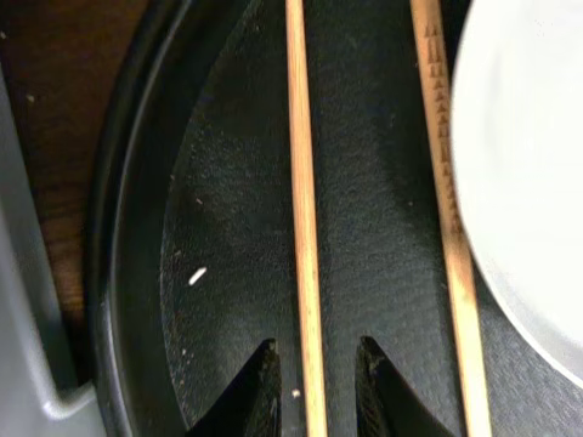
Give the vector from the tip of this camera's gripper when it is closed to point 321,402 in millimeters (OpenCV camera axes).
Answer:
(4, 31, 44)

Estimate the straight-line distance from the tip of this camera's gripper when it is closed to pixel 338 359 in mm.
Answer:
49

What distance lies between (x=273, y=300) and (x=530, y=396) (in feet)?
0.321

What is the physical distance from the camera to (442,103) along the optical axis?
0.120 m

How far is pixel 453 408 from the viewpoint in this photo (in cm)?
13.7

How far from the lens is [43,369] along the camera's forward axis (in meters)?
0.118

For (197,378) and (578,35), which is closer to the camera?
(578,35)

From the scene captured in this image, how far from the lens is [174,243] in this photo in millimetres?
138

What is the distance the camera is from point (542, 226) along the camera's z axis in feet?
0.394

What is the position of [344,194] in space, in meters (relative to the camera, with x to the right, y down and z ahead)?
(0.018, -0.008, 0.131)

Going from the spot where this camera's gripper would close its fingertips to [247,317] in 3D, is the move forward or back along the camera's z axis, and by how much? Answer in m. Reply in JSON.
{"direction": "forward", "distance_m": 0.046}

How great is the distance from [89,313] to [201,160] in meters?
0.060

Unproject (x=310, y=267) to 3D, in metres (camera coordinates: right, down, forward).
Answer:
(0.007, 0.016, 0.131)

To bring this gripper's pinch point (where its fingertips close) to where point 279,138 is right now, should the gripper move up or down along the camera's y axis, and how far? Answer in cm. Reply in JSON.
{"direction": "up", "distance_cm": 6.0}

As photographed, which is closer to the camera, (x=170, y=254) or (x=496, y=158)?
(x=496, y=158)

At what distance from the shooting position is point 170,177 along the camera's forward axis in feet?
0.434

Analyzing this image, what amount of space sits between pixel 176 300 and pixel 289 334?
0.041 metres

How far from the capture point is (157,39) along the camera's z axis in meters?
0.114

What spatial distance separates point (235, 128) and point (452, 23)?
7.6 centimetres

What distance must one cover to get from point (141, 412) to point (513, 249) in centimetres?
13.5

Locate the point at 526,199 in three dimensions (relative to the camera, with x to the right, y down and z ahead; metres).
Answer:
(0.075, -0.006, 0.120)

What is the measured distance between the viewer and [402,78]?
122 mm

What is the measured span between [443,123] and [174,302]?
109 mm

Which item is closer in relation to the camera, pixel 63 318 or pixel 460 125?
pixel 460 125

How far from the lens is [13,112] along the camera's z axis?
13.8cm
